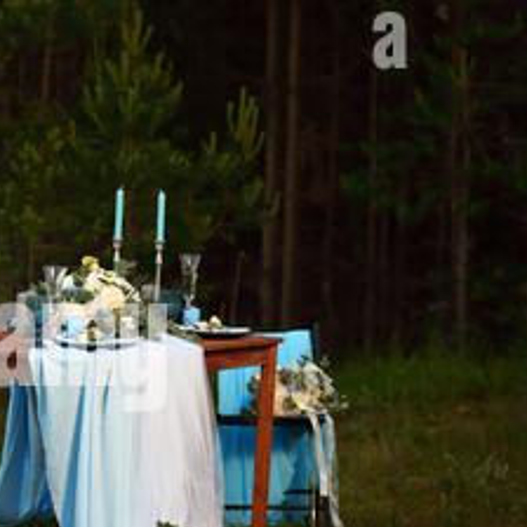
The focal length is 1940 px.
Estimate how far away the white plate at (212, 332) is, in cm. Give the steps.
Opposite edges: (182, 332), (251, 332)
Real span ≈ 27.3 cm
Span in pixels = 251 - 182 = 69 px
Depth = focal length · real span / span in pixels = 1940 · 27.3 / 69 = 767.6 cm
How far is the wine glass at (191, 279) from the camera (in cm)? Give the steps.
Opposite edges: (190, 252), (190, 305)
Real span ≈ 20.8 cm
Span in pixels = 305 - 252 = 53 px
Depth = focal length · real span / span in pixels = 1940 · 20.8 / 53 = 761.4 cm
